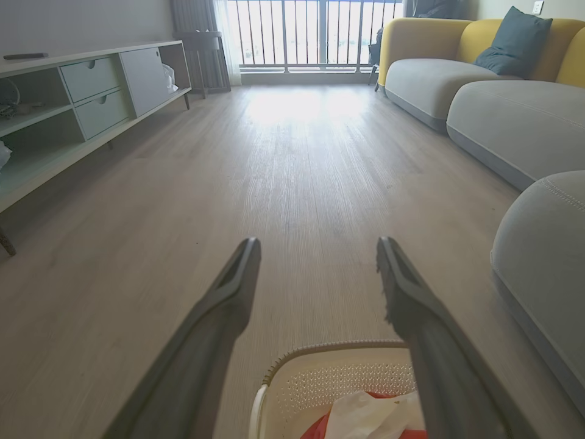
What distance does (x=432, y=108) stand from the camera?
5.672ft

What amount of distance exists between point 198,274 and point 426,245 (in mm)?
679

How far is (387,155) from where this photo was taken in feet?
4.938

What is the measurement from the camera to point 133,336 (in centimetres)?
71.4

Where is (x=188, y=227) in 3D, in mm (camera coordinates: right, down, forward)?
(-350, 27, 1062)

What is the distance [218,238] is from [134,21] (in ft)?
7.348

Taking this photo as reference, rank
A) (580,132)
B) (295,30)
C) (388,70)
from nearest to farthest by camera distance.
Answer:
(580,132) → (388,70) → (295,30)

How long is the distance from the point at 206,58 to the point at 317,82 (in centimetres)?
119.6

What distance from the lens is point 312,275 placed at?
825 mm

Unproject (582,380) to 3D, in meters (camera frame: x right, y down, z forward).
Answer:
(0.456, 0.257, 0.411)

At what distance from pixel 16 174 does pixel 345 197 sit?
1132 millimetres

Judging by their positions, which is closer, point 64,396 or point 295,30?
point 64,396

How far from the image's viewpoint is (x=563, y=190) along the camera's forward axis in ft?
1.583

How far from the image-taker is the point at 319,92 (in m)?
2.922

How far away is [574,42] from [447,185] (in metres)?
1.079

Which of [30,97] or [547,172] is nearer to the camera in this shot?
[547,172]

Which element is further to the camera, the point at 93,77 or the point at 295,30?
the point at 295,30

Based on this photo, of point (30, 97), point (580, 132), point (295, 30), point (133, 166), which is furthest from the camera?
point (295, 30)

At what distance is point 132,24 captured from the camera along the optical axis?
2.259 metres

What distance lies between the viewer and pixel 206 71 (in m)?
2.974

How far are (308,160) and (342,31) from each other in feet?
8.735

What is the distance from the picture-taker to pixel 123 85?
1524 mm

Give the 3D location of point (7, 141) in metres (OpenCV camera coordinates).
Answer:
(-1.121, -0.308, 1.240)
